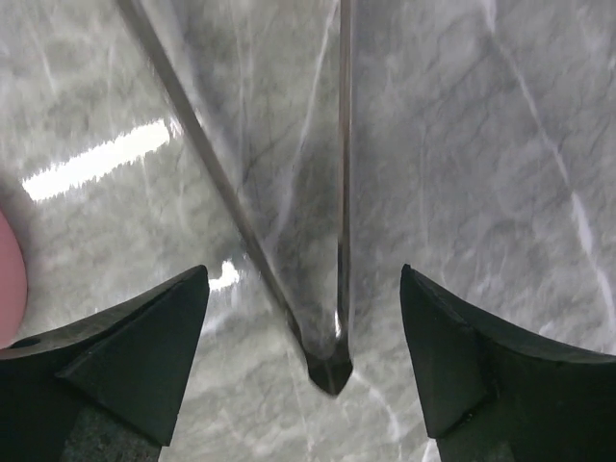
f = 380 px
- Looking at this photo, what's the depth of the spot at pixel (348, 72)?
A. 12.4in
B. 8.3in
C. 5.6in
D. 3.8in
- C
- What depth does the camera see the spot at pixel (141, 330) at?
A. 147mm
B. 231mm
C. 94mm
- C
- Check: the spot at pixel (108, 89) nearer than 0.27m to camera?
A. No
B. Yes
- B
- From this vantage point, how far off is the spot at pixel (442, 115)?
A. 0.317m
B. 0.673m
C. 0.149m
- C
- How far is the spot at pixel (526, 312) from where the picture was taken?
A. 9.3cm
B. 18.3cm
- B
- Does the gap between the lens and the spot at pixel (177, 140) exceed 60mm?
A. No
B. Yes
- B
